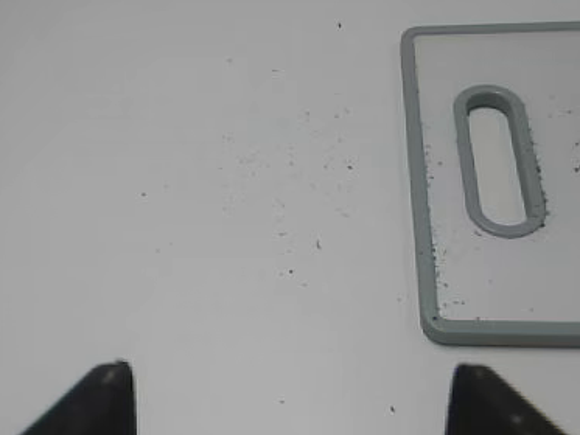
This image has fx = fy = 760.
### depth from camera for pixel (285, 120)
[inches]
Somewhere near 18.3 in.

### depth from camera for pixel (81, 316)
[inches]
Somewhere near 15.3 in.

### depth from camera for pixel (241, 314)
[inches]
Somewhere near 15.1 in.

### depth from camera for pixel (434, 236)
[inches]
Somewhere near 15.7 in.

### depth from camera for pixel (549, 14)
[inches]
Somewhere near 20.0 in.

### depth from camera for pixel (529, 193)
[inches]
Somewhere near 16.1 in.

